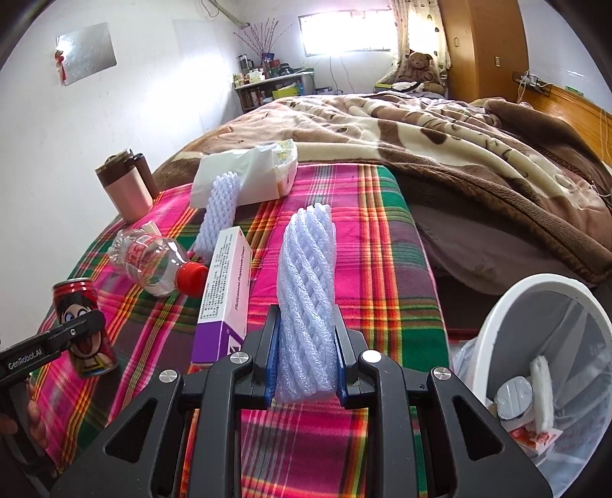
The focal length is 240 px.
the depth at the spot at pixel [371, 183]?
The spot at pixel [371, 183] sits about 29.9 cm away.

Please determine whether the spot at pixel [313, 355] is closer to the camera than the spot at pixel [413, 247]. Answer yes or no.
Yes.

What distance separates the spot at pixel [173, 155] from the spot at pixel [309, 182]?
About 61.9 cm.

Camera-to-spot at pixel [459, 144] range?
Its depth is about 43.1 cm.

